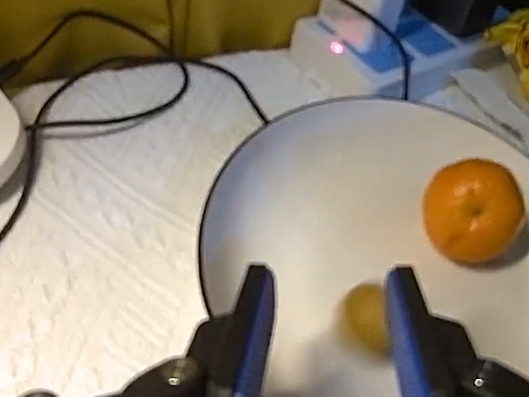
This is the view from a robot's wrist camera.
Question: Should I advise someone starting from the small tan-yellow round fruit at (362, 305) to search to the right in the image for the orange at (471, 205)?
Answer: Yes

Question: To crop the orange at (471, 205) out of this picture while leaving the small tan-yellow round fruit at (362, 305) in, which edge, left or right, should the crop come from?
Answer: Right

